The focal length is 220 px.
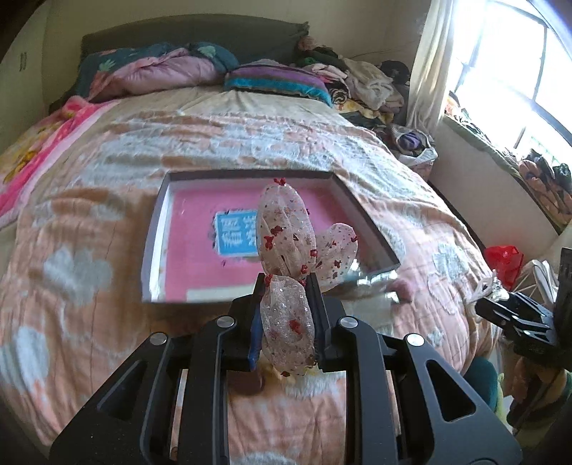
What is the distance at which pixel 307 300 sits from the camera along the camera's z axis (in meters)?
0.093

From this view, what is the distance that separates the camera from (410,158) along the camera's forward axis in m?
1.299

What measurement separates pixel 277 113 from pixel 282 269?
0.788 m

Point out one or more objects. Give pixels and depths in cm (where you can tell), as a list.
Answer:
- sheer bow hair clip (286,229): 12.0 cm
- open box (157,229): 24.3 cm
- window (507,72)

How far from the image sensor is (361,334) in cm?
6.8

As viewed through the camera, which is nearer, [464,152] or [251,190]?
[251,190]

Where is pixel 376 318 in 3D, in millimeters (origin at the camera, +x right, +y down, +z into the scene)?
(111, 110, 236)

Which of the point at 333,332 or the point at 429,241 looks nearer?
the point at 333,332

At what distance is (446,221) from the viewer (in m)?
0.434

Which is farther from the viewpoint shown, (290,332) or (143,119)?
(143,119)

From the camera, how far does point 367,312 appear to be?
23.4 cm

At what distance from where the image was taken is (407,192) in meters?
0.489

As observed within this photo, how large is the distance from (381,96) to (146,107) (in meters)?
1.607

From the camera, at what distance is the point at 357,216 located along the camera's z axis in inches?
13.56

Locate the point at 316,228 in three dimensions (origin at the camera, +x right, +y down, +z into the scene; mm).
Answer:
(47, 0, 330)

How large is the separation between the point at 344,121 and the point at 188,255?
0.892 metres

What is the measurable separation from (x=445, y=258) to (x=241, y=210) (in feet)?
1.286

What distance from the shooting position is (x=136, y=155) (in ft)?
1.233
